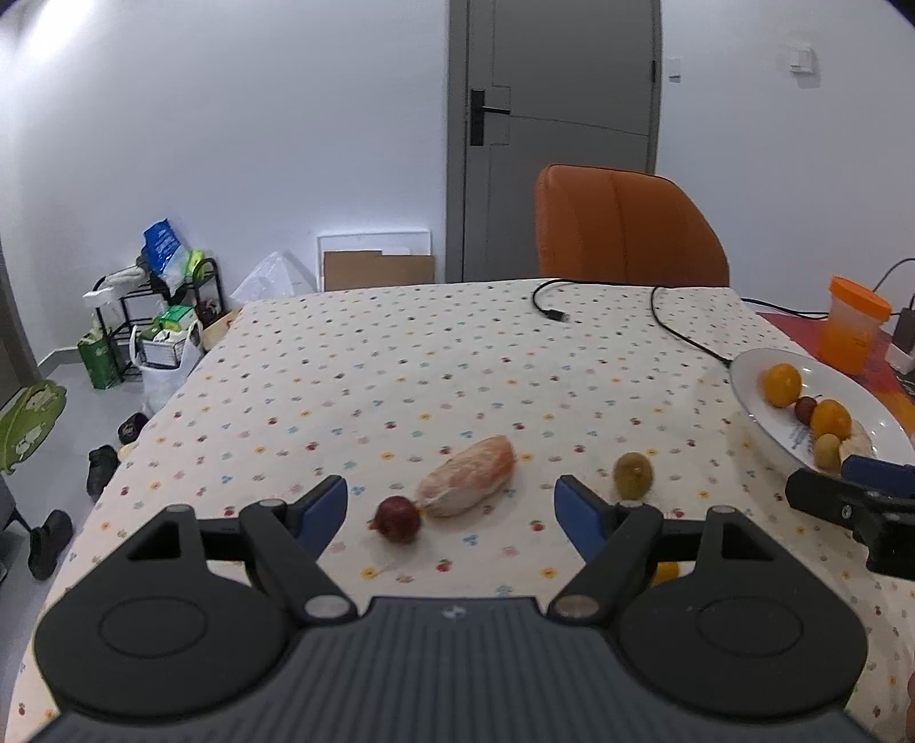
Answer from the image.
Was the camera aimed too far right to have the white plate near (783, 450) centred?
Answer:
no
Listing the small dark red fruit near (398, 522) and the orange fruit near (783, 380) by position from left to right, someone accidentally reversed the order. Which ended up first, the orange fruit near (783, 380) or the small dark red fruit near (398, 522)?
Answer:
the orange fruit
If you tore the picture into two strips with a vertical tear separating the small dark red fruit near (398, 522) from the orange fruit near (783, 380), which strip would the small dark red fruit near (398, 522) be on, the left or right strip?
Answer:
left
I want a half-size crop that excludes the part of the white plate near (783, 450). Which half do I discard, left or right?
Answer:
right
